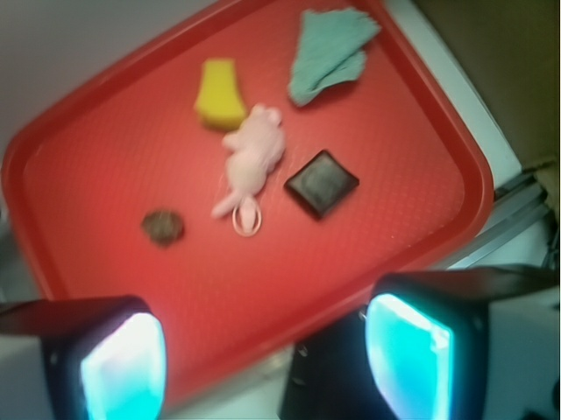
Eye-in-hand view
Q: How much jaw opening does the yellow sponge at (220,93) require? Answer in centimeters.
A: ~3.7 cm.
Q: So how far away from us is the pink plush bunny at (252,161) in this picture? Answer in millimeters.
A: ~238 mm.
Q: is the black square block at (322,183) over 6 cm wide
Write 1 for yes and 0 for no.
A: 0
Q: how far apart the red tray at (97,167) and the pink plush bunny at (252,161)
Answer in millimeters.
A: ~155 mm.
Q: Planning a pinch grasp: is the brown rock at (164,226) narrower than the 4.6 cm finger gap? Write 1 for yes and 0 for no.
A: 1
